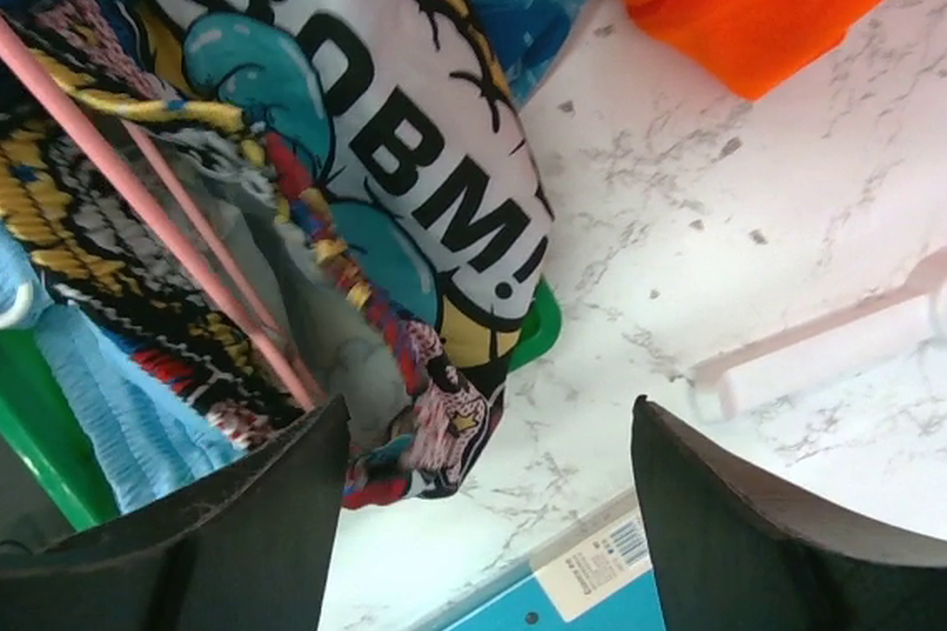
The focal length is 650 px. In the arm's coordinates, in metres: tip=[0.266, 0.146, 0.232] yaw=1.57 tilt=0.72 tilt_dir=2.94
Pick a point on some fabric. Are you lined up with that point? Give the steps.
Fabric: pixel (754, 0)
Where the gripper would land if it went straight down: (439, 330)
Offset right in the image: about 0.103 m
Offset up in the image: about 0.117 m
Image right, in the arm's axes = (cos(yaw), sin(yaw)) = (cos(1.57), sin(1.57)) = (0.001, 1.000)
Image up, in the arm's axes = (-sin(yaw), cos(yaw)) = (-1.000, 0.001)
Move = offset right * image right + offset up * image up = 0.103 * (0.001, 1.000) + 0.117 * (-1.000, 0.001) = (-0.117, 0.103) m
New position = tip + move = (0.266, 0.146) + (-0.117, 0.103) = (0.149, 0.249) m
Distance to move = sqrt((-0.117)^2 + 0.103^2) = 0.156 m
Lined up (within 0.02 m)? 0.156 >= 0.02, so no
